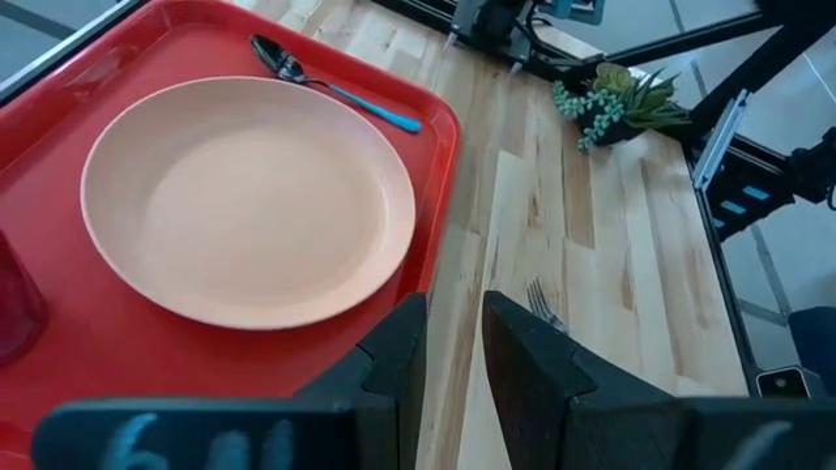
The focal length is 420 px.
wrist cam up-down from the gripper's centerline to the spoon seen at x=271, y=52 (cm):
9 up
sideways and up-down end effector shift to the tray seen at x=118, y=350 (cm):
21 to the left, then 11 down
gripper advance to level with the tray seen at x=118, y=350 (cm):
14
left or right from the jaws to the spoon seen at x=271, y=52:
left
